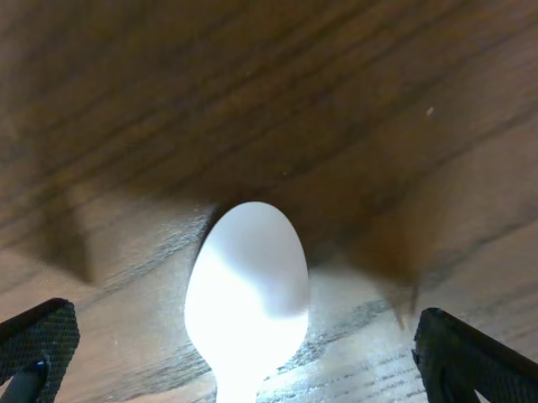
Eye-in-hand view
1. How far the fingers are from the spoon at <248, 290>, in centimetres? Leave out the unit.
1.1
